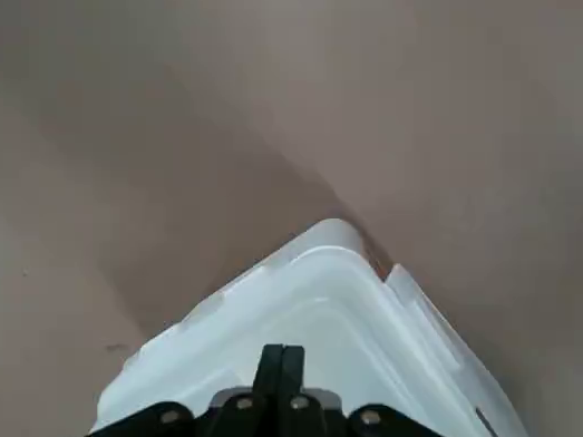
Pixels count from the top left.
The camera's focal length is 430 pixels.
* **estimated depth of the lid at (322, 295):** 16 cm
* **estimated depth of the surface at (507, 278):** 28 cm
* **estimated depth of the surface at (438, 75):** 26 cm
